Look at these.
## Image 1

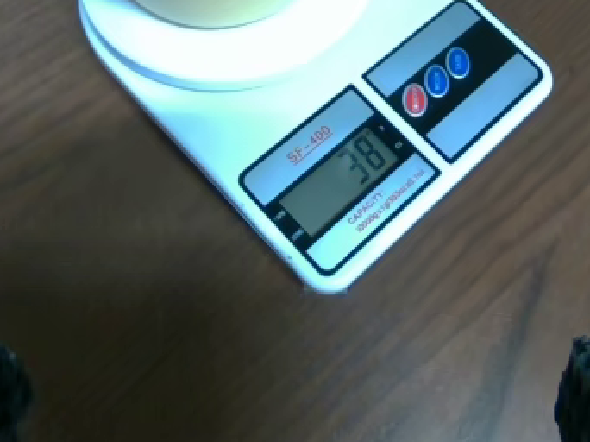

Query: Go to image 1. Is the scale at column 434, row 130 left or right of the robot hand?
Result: Right.
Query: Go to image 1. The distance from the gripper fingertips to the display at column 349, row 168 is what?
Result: About 14.6cm.
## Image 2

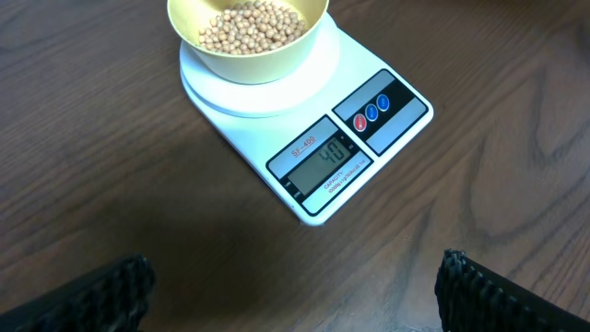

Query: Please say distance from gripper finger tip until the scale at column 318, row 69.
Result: About 19.1cm.
